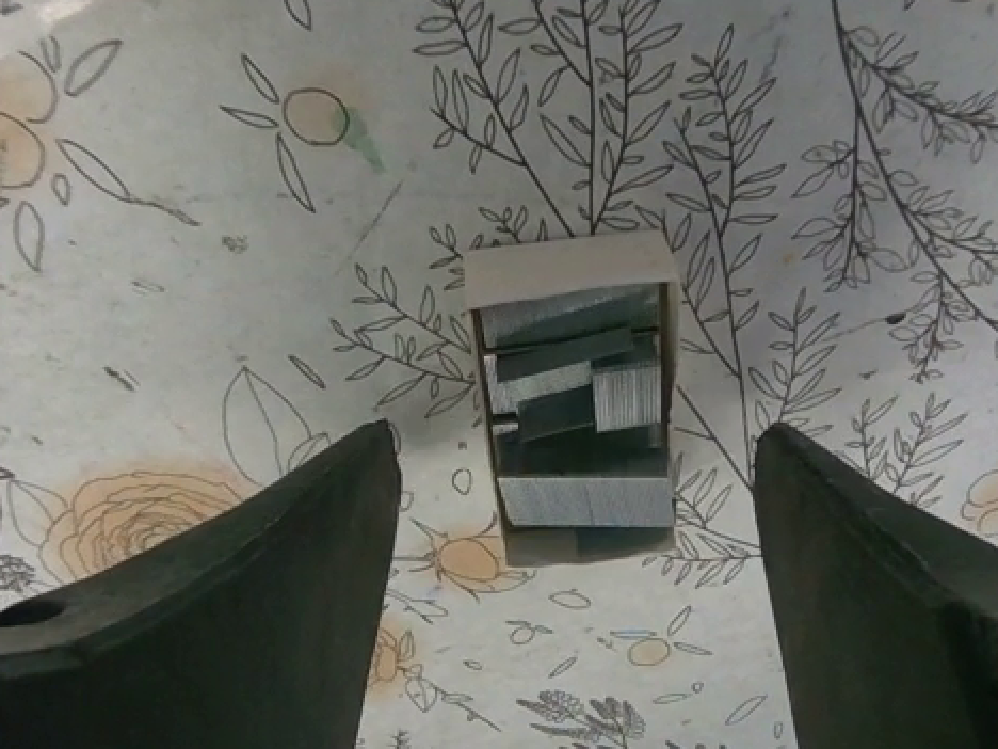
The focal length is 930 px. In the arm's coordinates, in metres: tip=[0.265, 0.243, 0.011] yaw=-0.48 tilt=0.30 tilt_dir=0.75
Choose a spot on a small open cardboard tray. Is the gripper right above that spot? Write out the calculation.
Small open cardboard tray: pixel (578, 410)
Where the gripper would land: (573, 437)
Error right in the picture ≈ 0.000 m
Error up in the picture ≈ 0.010 m
Picture right, in the arm's axes = (cos(yaw), sin(yaw)) = (cos(-0.48), sin(-0.48)) = (0.887, -0.462)
Picture up, in the arm's axes = (-sin(yaw), cos(yaw)) = (0.462, 0.887)
Move = error right × picture right + error up × picture up = 0.000 × (0.887, -0.462) + 0.010 × (0.462, 0.887) = (0.005, 0.009) m
New position = tip + move = (0.265, 0.243) + (0.005, 0.009) = (0.270, 0.252) m
Distance to move = √(0.005² + 0.009²) = 0.010 m
Lined up (within 0.02 m)? 0.010 < 0.02, so yes
